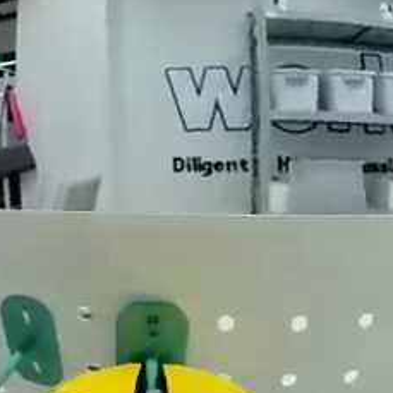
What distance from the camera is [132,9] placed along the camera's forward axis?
94.99 inches

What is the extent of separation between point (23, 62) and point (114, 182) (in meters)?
1.099

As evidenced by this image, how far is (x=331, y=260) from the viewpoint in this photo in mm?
114

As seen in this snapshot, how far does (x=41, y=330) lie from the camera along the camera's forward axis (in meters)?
0.129

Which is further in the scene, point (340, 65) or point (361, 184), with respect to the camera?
point (340, 65)

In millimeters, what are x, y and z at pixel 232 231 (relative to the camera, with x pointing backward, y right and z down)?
(-115, 12, 11)

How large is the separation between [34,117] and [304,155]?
1.897 metres

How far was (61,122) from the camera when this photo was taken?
2288 millimetres

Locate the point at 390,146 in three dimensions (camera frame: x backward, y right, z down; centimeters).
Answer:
(-240.7, 144.7, -36.1)

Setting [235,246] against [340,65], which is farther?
[340,65]

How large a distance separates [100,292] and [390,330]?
0.110 meters

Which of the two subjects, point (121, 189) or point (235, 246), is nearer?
point (235, 246)

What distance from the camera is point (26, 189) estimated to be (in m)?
2.378

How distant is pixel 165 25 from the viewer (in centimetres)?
241.5

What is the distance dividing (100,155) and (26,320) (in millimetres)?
2271

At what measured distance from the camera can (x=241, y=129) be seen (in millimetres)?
2510

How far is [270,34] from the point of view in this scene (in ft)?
6.982

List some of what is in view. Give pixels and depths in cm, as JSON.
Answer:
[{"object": "green hook", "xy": [151, 330], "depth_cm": 12.1}]
